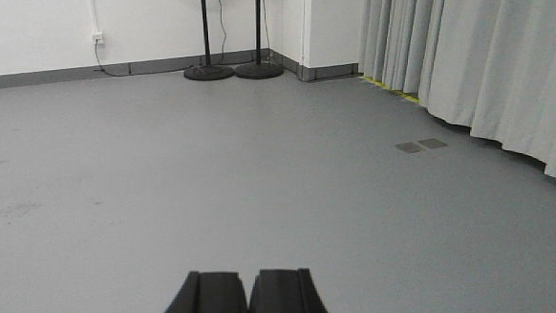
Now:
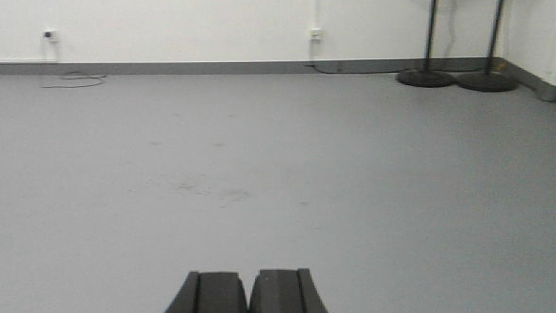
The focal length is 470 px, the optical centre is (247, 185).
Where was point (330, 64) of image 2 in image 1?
[119, 67]
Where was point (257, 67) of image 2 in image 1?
[42, 76]
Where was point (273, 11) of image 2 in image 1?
[48, 17]
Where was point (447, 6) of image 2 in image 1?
[215, 5]
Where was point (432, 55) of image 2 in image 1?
[211, 51]
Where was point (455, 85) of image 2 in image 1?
[234, 76]
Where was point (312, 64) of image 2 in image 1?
[102, 68]
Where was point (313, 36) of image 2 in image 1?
[97, 41]
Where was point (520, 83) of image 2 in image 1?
[284, 69]
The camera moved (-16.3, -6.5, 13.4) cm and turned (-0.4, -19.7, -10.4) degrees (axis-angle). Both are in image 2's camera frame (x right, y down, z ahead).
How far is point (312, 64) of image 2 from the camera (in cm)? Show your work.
Same point in image 1: (102, 68)
Lens distortion: small
Without the rotation = (102, 68) rotated by (0.4, 19.7, 10.4) degrees = (290, 60)
Disparity in x = 290 - 312 = -22 px
Pixels from centre = 290 - 247 = 43 px
Depth = (focal length * move right - pixels from centre * move ahead) / disparity = (470 * (-16.3) - 43 * 13.4) / (-22) = (-7661 - 576.2) / (-22) = -8237.2 / (-22) = 374.4 cm
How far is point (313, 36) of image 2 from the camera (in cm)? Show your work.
Same point in image 1: (97, 41)
Lens distortion: small
Without the rotation = (97, 41) rotated by (0.4, 19.7, 10.4) degrees = (290, 33)
Disparity in x = 290 - 313 = -23 px
Pixels from centre = 290 - 247 = 43 px
Depth = (focal length * move right - pixels from centre * move ahead) / disparity = (470 * (-16.3) - 43 * 13.4) / (-23) = (-7661 - 576.2) / (-23) = -8237.2 / (-23) = 358.1 cm
